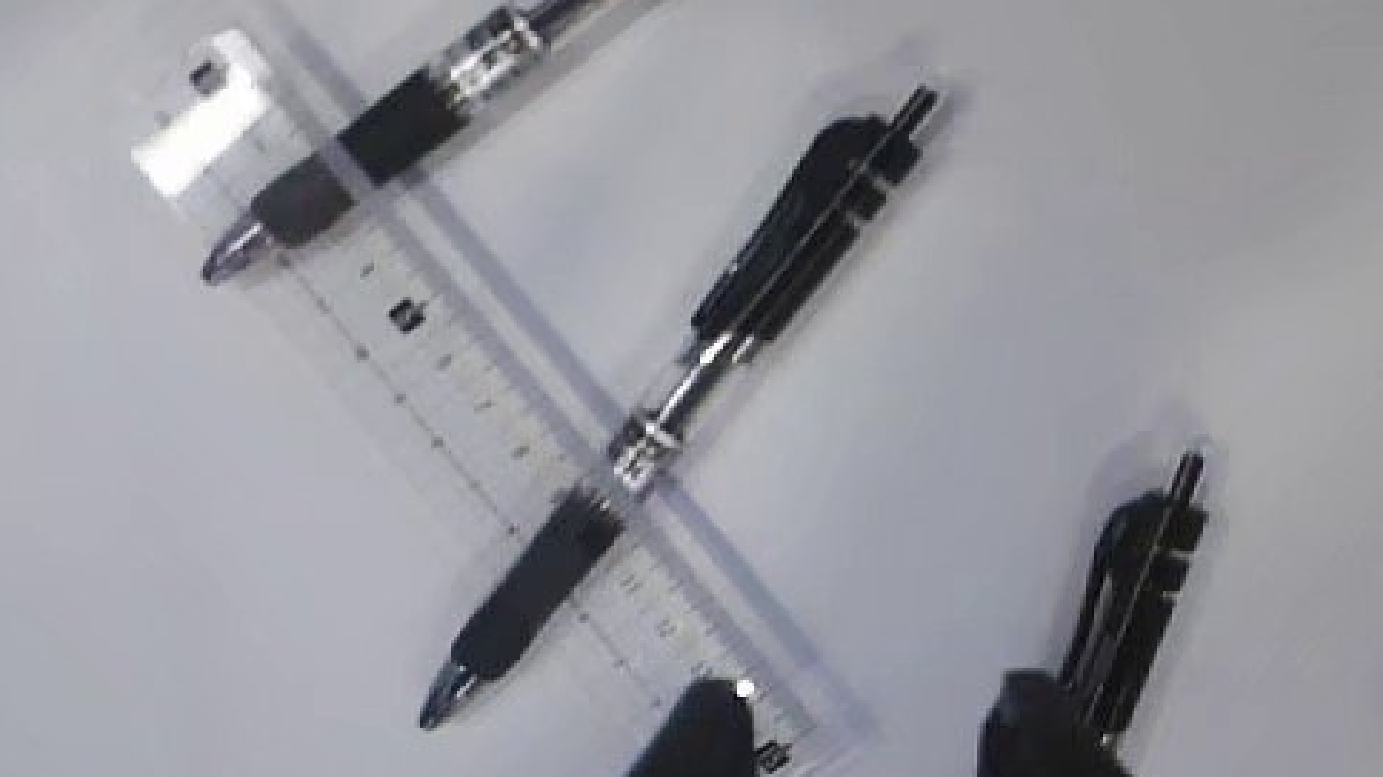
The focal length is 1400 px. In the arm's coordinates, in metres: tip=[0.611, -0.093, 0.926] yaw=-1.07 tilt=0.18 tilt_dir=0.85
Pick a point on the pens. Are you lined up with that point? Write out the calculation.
Pens: at (781, 278)
Where the gripper would land: (886, 374)
Gap right in the image ≈ -0.019 m
Gap up in the image ≈ 0.018 m
Image right, in the arm's axes = (cos(yaw), sin(yaw)) = (cos(-1.07), sin(-1.07)) = (0.480, -0.877)
Image up, in the arm's axes = (-sin(yaw), cos(yaw)) = (0.877, 0.480)
Move = gap right · image right + gap up · image up = -0.019 · (0.480, -0.877) + 0.018 · (0.877, 0.480) = (0.007, 0.025) m
New position = tip + move = (0.611, -0.093) + (0.007, 0.025) = (0.618, -0.068) m
Length of the move = √(0.007² + 0.025²) = 0.026 m
Lined up (within 0.02 m)? 0.026 ≥ 0.02, so no
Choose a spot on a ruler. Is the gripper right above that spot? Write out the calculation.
Ruler: at (507, 392)
Where the gripper would land: (886, 374)
Gap right in the image ≈ -0.066 m
Gap up in the image ≈ -0.002 m
Image right, in the arm's axes = (cos(yaw), sin(yaw)) = (cos(-1.07), sin(-1.07)) = (0.480, -0.877)
Image up, in the arm's axes = (-sin(yaw), cos(yaw)) = (0.877, 0.480)
Move = gap right · image right + gap up · image up = -0.066 · (0.480, -0.877) + (-0.002) · (0.877, 0.480) = (-0.033, 0.057) m
New position = tip + move = (0.611, -0.093) + (-0.033, 0.057) = (0.578, -0.036) m
Length of the move = √((-0.033)² + 0.057²) = 0.066 m
Lined up (within 0.02 m)? 0.066 ≥ 0.02, so no
